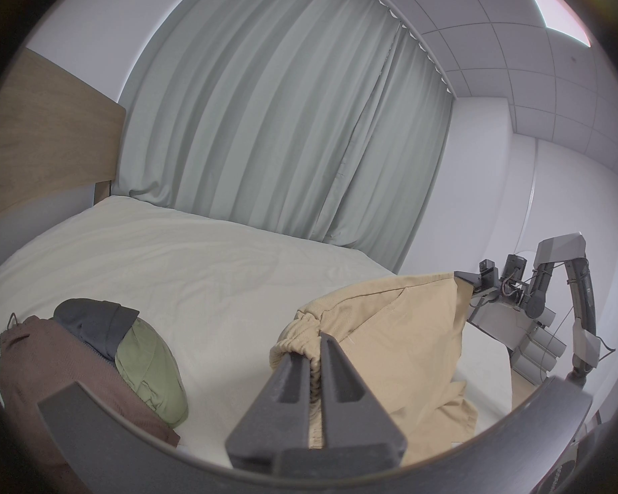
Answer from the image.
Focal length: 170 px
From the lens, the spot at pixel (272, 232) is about 115.4 cm away.
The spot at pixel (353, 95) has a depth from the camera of 102.2 cm.
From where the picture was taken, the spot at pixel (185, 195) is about 85.6 cm away.
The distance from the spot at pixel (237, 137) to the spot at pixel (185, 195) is 44.5 cm.
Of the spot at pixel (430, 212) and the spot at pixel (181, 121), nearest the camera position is the spot at pixel (181, 121).
